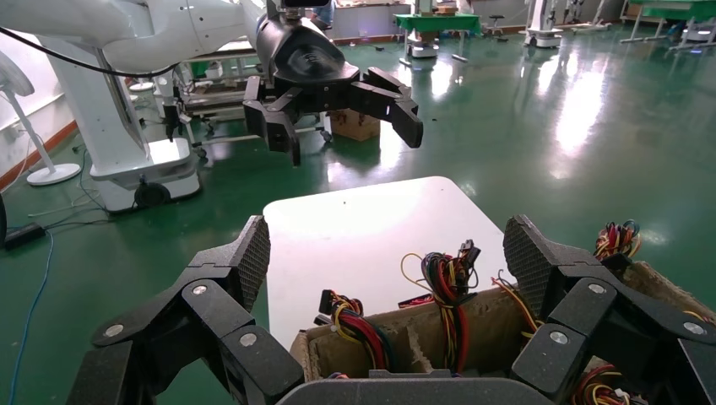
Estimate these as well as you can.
Query: Please tell me the depth of the point at x=365, y=34 as seen from the camera. Tell me briefly.
Result: Roughly 557 centimetres.
Query: does the point at x=217, y=150 sit further than 100 centimetres away from the lens
Result: Yes.
Query: Depth reading at the point at x=549, y=141? Tell me briefly.
Result: Roughly 245 centimetres.
Query: So how far away from us is the point at x=287, y=188 in this picture? Tell me briefly.
Result: It's 204 centimetres away.
Query: Say the depth of the point at x=324, y=256. Tell me briefly.
Result: It's roughly 78 centimetres from the lens.
Query: For this image, determine the depth of the point at x=281, y=293. Tell me briefly.
Result: Depth: 69 centimetres.
Query: At what distance from the camera does the point at x=184, y=213 appear? Tell me briefly.
Result: The point at x=184, y=213 sits about 184 centimetres away.
Query: Kindly provide the distance between the point at x=549, y=141 and the point at x=217, y=150. Tell me briefly.
Result: Roughly 224 centimetres.
